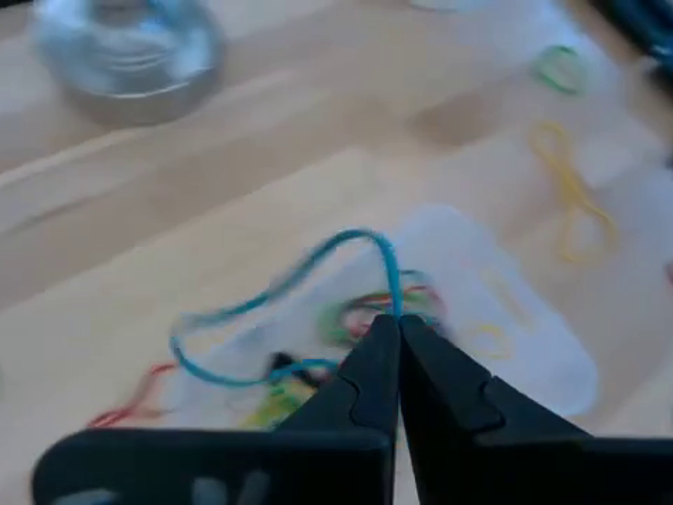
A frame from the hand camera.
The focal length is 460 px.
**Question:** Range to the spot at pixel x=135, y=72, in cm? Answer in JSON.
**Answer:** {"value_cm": 32.1}

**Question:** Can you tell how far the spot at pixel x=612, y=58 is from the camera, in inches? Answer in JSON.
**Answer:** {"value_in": 19.0}

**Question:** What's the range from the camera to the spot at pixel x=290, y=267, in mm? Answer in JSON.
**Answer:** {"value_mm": 324}

